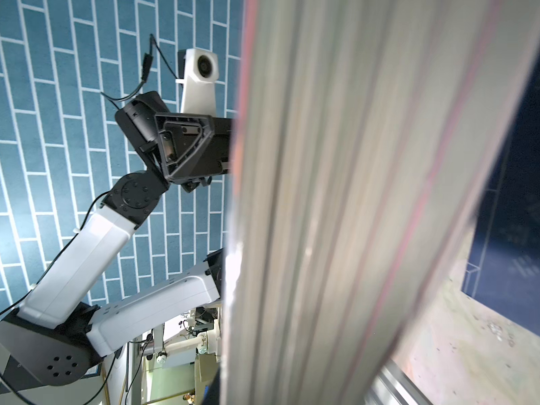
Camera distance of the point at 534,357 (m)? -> 0.129 meters
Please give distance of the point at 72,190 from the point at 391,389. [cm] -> 73.4 centimeters
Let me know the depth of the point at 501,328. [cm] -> 14.5 centimeters
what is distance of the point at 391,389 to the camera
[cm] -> 22.4 centimeters
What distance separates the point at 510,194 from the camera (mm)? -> 132 millimeters
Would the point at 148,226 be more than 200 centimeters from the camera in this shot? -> no
